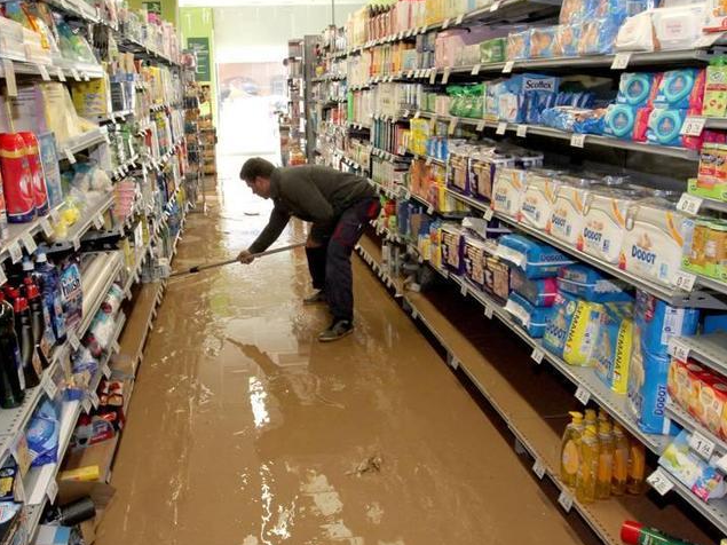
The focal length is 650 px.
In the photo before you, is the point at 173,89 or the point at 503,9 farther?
the point at 173,89

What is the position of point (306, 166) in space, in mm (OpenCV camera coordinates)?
(-450, -828, 5079)

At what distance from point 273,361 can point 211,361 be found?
17.4 inches

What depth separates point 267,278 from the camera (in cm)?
654

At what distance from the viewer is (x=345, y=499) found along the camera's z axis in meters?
3.03

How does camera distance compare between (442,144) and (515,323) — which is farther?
(442,144)

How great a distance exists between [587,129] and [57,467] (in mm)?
2584

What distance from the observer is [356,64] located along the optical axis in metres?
7.49

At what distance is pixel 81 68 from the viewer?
3.42 m

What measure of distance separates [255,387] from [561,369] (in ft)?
6.45

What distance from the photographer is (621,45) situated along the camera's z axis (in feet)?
8.29

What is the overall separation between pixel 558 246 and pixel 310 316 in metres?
2.76

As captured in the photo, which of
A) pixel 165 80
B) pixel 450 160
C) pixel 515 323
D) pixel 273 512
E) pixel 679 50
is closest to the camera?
pixel 679 50

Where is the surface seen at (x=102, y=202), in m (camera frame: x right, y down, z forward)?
(-1.52, -0.41, 3.69)

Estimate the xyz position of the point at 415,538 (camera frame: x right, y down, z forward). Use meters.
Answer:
(0.21, 1.12, 2.77)

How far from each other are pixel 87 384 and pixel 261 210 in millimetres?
7253

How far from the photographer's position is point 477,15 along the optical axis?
3.97 m

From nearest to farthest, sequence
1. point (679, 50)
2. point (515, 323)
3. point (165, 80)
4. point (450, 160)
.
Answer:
point (679, 50) < point (515, 323) < point (450, 160) < point (165, 80)

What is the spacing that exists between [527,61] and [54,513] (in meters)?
3.03

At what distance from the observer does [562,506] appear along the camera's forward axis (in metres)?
2.93

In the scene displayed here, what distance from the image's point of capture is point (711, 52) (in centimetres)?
215

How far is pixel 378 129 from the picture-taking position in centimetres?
636

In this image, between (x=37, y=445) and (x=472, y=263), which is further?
(x=472, y=263)
